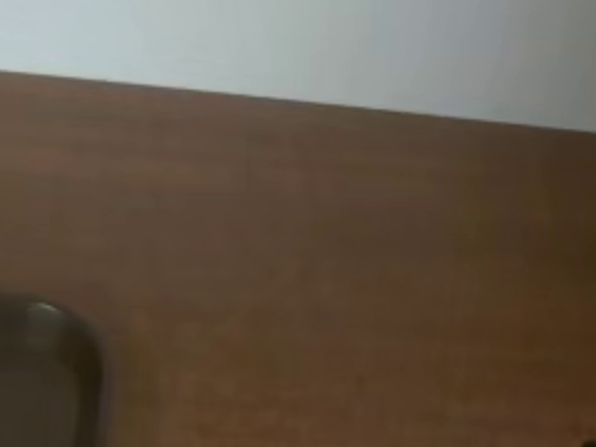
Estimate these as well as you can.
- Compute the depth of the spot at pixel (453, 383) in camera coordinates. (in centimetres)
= 39.0
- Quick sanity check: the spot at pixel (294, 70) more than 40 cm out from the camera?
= Yes
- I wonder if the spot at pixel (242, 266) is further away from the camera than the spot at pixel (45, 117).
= No
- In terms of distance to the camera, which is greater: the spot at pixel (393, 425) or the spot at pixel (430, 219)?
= spot at pixel (430, 219)
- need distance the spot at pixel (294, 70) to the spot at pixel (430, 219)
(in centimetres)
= 17.9
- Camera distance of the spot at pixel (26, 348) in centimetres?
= 34.4
